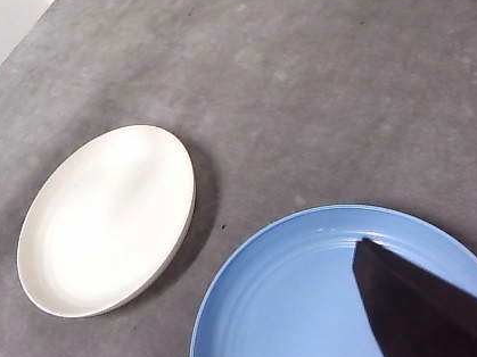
Side of the gripper the white plate near 106,224 is on (as seen in the image): left
From the camera's view, relative to the white plate near 106,224, the blue plate near 284,338 is on the right.
Gripper direction (vertical, image) to get away from the blue plate near 284,338: up.
Vertical direction in the photo, the white plate near 106,224 to the blue plate near 284,338: down.
